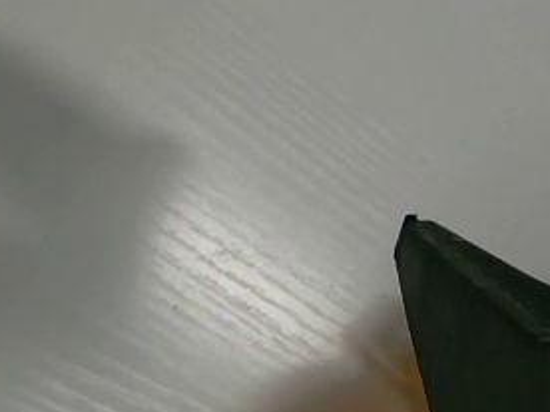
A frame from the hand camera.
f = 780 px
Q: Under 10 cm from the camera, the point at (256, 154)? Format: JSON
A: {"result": false}
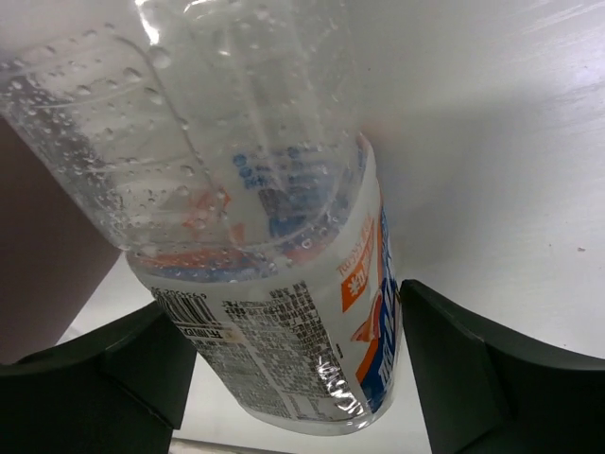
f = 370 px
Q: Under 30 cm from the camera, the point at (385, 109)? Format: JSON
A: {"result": true}
